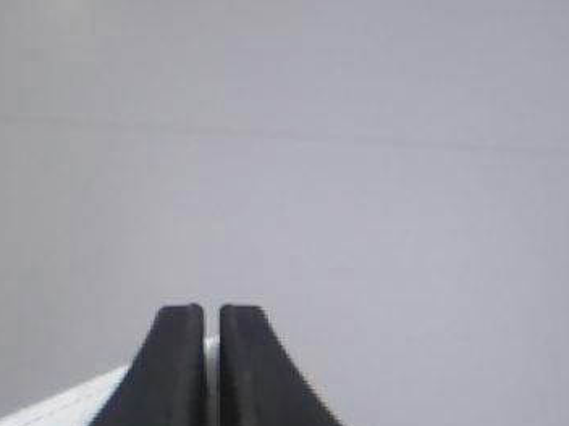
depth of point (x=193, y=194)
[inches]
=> 35.6 inches
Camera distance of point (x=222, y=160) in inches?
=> 37.6 inches
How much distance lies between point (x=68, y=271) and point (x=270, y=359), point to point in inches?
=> 28.7 inches
